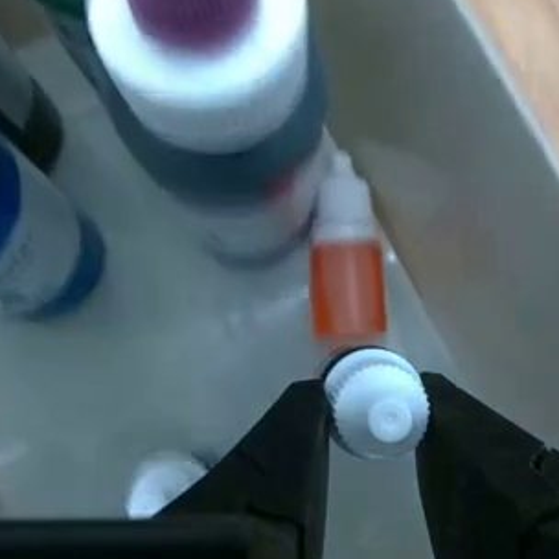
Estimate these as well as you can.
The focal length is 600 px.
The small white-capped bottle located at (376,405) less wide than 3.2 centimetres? yes
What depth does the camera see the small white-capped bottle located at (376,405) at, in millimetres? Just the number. 85
